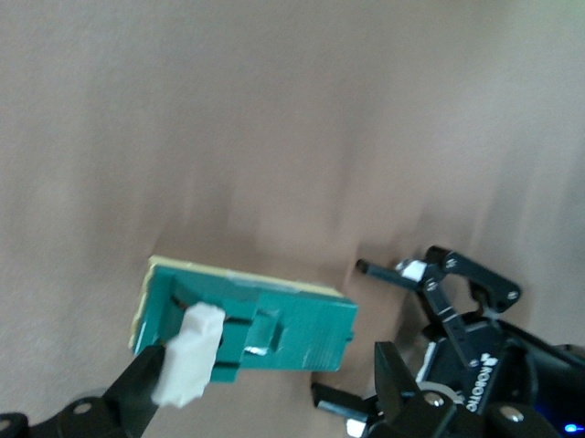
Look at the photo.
(1) How much extra depth does the spot at (460,172) have over the spot at (164,41) in meters?
Solution: The spot at (460,172) is 0.100 m farther back.
(2) Which would the camera see as farther away: the white lever at (186,356) or the switch at (252,329)?
Solution: It would be the switch.
(3) Estimate depth: the spot at (313,98). Report lengths in meters.
Solution: Its depth is about 0.205 m.
(4) Farther one, the spot at (271,220) or the spot at (173,280)?
Solution: The spot at (271,220), I'd say.
(5) How far from the switch at (252,329) is the white lever at (186,356) in meters?
Solution: Close to 0.054 m.
(6) Identify whichever of the spot at (30,378) and the spot at (427,344) lies farther from the camera.
Solution: The spot at (427,344) is further.
